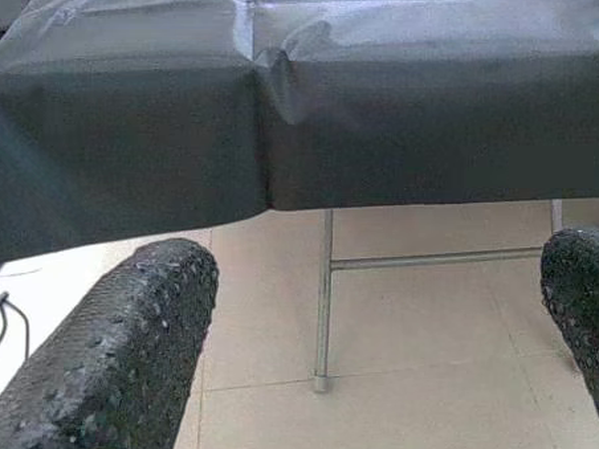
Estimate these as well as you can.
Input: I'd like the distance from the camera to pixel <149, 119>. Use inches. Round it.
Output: 12
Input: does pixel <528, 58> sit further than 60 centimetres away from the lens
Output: no
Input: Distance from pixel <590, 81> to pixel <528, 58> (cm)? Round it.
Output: 4
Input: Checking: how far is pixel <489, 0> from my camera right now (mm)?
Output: 345
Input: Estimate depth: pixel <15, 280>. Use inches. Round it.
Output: 42
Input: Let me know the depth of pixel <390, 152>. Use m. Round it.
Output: 0.32
